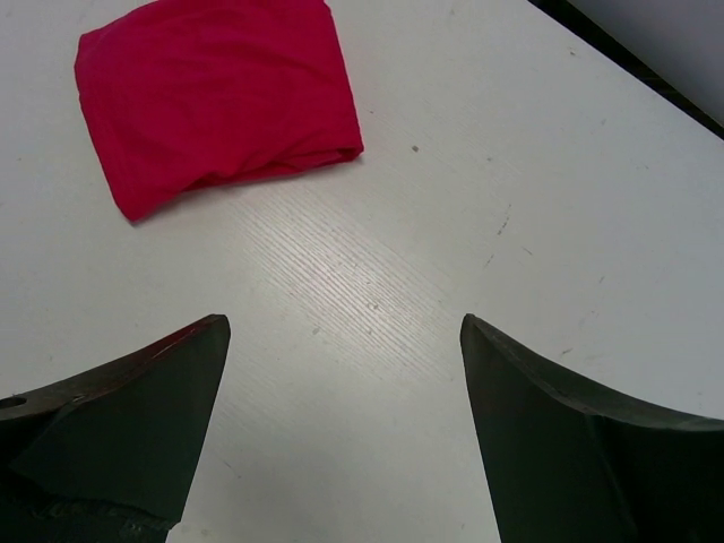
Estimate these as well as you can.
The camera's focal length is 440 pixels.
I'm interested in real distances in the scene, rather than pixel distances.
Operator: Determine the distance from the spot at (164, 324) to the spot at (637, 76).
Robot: 21.6 inches.
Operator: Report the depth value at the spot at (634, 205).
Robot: 17.1 inches.
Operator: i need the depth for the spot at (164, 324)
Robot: 14.8 inches.
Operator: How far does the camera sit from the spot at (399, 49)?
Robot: 17.5 inches.
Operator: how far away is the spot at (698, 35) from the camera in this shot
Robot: 16.8 inches.
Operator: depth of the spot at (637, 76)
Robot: 18.9 inches.
